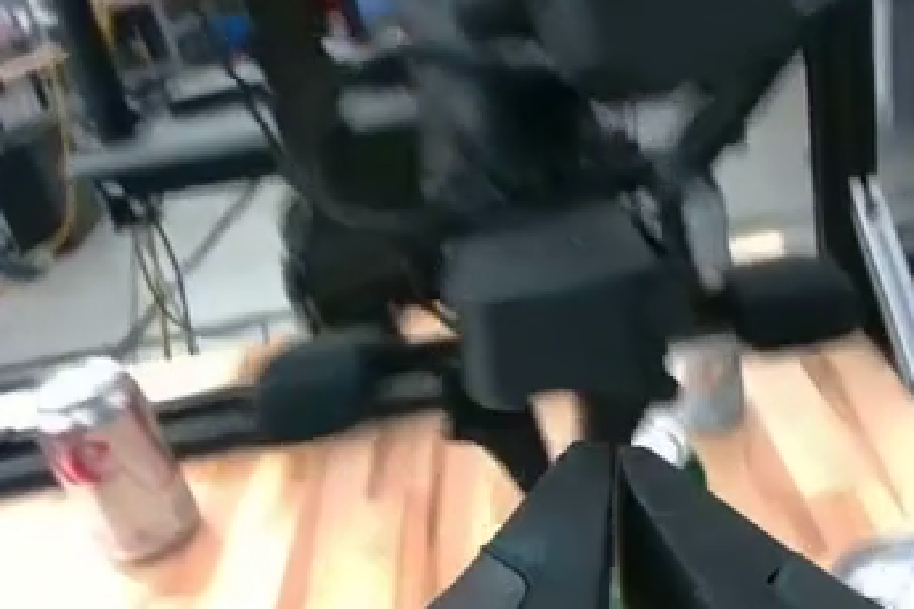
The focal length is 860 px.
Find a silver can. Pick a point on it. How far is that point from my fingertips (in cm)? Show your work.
Where the fingertips would meet: at (611, 481), depth: about 11.0 cm
Silver can: at (115, 467), depth: about 52.2 cm
Ahead = object depth - fingertip depth = 52.2 - 11.0 = 41.2 cm
Right of the fingertips: about -26.5 cm
Down from the fingertips: about 6.4 cm
Straight-line distance = sqrt(ahead^2 + right^2 + down^2) = sqrt(41.2^2 + (-26.5)^2 + 6.4^2) = 49.4 cm
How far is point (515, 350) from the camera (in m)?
0.212
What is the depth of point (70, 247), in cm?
407.0
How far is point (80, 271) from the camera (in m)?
3.741
